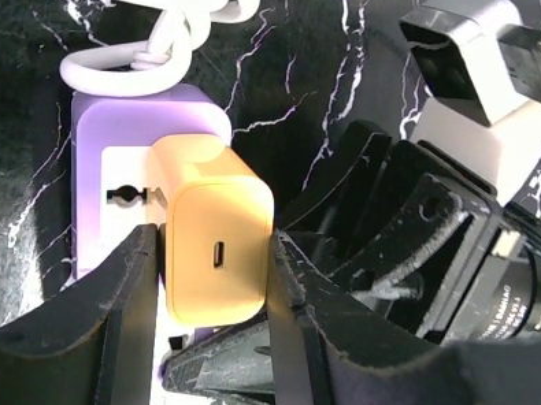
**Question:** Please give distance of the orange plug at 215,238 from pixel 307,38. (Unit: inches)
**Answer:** approx. 5.4 in

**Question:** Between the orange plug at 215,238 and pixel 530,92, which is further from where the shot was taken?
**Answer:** pixel 530,92

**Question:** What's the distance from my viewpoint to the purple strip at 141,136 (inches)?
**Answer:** approx. 6.5 in

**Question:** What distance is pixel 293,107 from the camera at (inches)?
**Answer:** approx. 9.6 in

